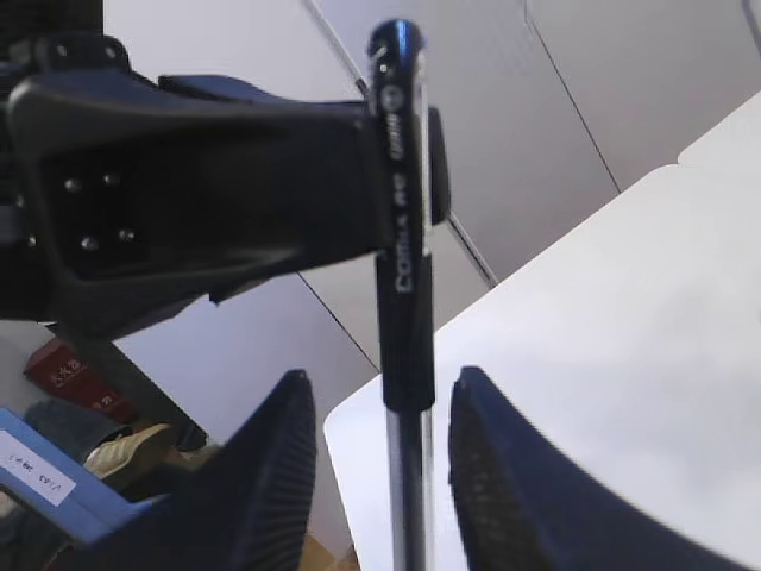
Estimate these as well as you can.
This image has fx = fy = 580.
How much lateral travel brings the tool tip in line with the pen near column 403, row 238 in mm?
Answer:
Right by 4 mm
